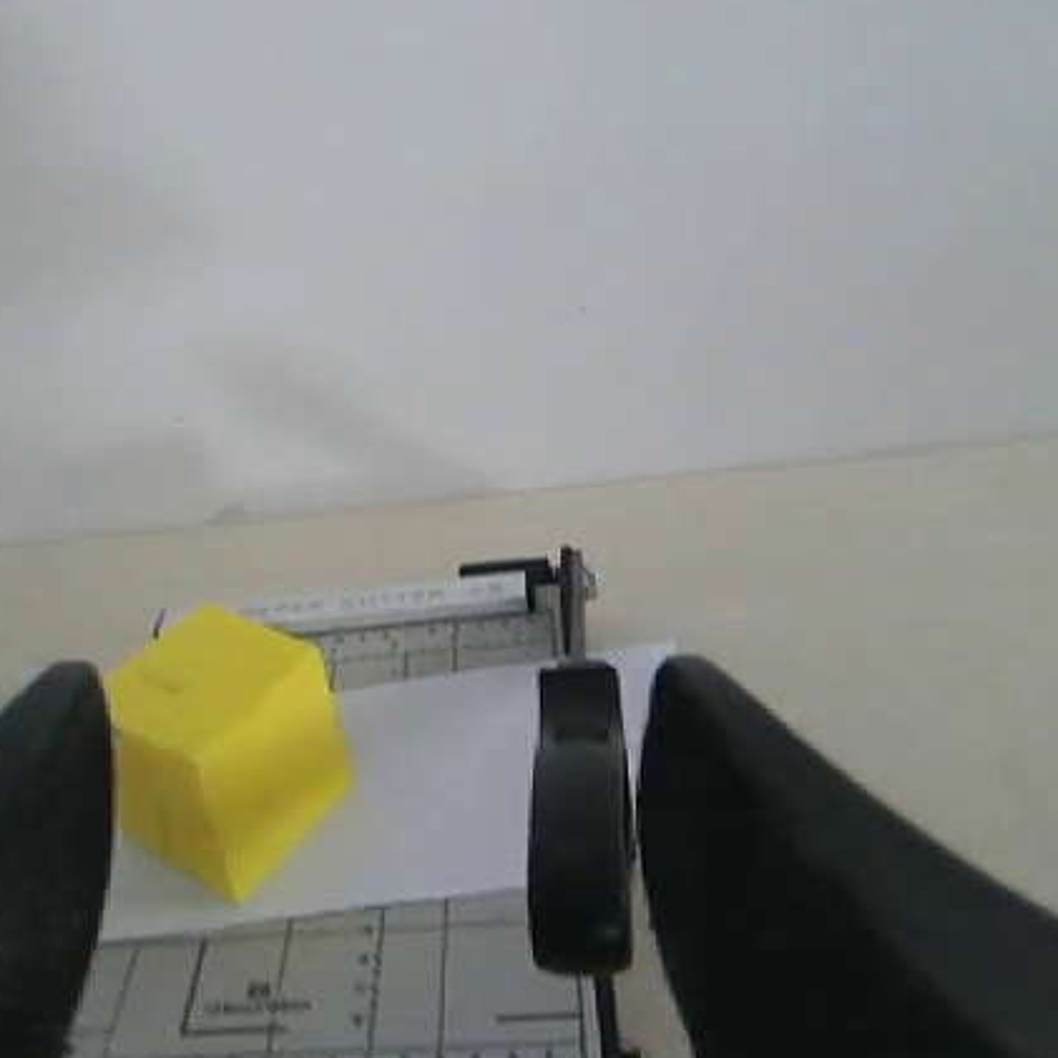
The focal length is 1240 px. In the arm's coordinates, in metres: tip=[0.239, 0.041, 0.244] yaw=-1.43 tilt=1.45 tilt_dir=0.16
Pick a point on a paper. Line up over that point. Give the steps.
Paper: at (430, 825)
Where the gripper would land: below the image
Gap right in the image ≈ -0.026 m
Gap up in the image ≈ 0.219 m
Image right, in the arm's axes = (cos(yaw), sin(yaw)) = (cos(-1.43), sin(-1.43)) = (0.140, -0.990)
Image up, in the arm's axes = (-sin(yaw), cos(yaw)) = (0.990, 0.140)
Move = gap right × image right + gap up × image up = -0.026 × (0.140, -0.990) + 0.219 × (0.990, 0.140) = (0.213, 0.056) m
Target = tip + move = (0.239, 0.041) + (0.213, 0.056) = (0.452, 0.097) m
Length of the move = √(0.213² + 0.056²) = 0.220 m
Already lined up (within 0.02 m)? 0.220 ≥ 0.02, so no
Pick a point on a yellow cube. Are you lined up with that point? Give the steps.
Yellow cube: at (224, 717)
Where the gripper would land: below the image
Gap right in the image ≈ -0.082 m
Gap up in the image ≈ 0.218 m
Image right, in the arm's axes = (cos(yaw), sin(yaw)) = (cos(-1.43), sin(-1.43)) = (0.140, -0.990)
Image up, in the arm's axes = (-sin(yaw), cos(yaw)) = (0.990, 0.140)
Move = gap right × image right + gap up × image up = -0.082 × (0.140, -0.990) + 0.218 × (0.990, 0.140) = (0.204, 0.112) m
Target = tip + move = (0.239, 0.041) + (0.204, 0.112) = (0.443, 0.153) m
Length of the move = √(0.204² + 0.112²) = 0.233 m
Lined up (within 0.02 m)? 0.233 ≥ 0.02, so no
